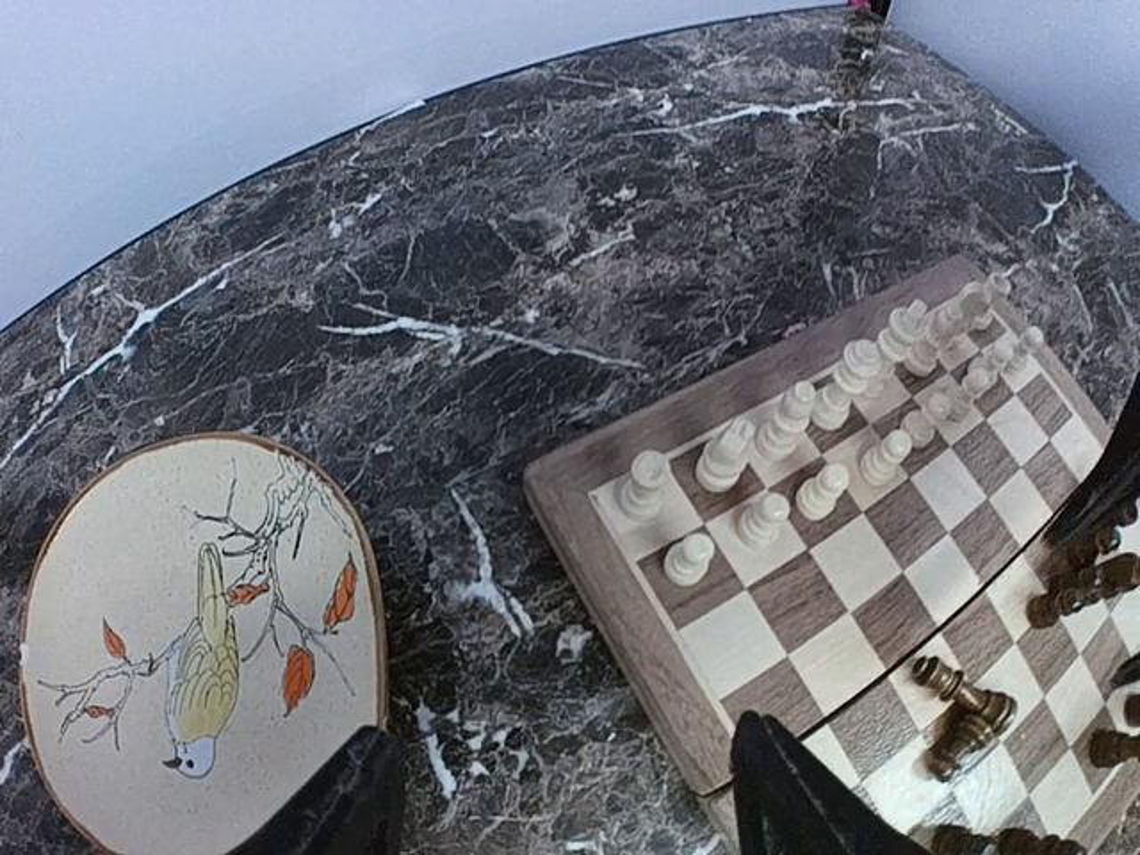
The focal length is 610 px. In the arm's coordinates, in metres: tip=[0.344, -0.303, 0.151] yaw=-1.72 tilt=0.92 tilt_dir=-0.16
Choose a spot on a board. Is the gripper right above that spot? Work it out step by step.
Board: pixel (606, 570)
Spot straight below the gripper: (567, 746)
Error right in the picture ≈ 0.016 m
Error up in the picture ≈ 0.064 m
Picture right, in the arm's axes = (cos(yaw), sin(yaw)) = (cos(-1.72), sin(-1.72)) = (-0.149, -0.989)
Picture up, in the arm's axes = (-sin(yaw), cos(yaw)) = (0.989, -0.149)
Move = error right × picture right + error up × picture up = 0.016 × (-0.149, -0.989) + 0.064 × (0.989, -0.149) = (0.061, -0.025) m
New position = tip + move = (0.344, -0.303) + (0.061, -0.025) = (0.405, -0.328) m
Length of the move = √(0.061² + (-0.025)²) = 0.066 m
Lined up (within 0.02 m)? 0.066 ≥ 0.02, so no
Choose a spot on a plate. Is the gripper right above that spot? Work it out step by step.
Plate: pixel (180, 643)
Spot straight below the gripper: (567, 746)
Error right in the picture ≈ -0.167 m
Error up in the picture ≈ 0.030 m
Picture right, in the arm's axes = (cos(yaw), sin(yaw)) = (cos(-1.72), sin(-1.72)) = (-0.149, -0.989)
Picture up, in the arm's axes = (-sin(yaw), cos(yaw)) = (0.989, -0.149)
Move = error right × picture right + error up × picture up = -0.167 × (-0.149, -0.989) + 0.030 × (0.989, -0.149) = (0.055, 0.161) m
New position = tip + move = (0.344, -0.303) + (0.055, 0.161) = (0.399, -0.142) m
Length of the move = √(0.055² + 0.161²) = 0.170 m
Lined up (within 0.02 m)? 0.170 ≥ 0.02, so no
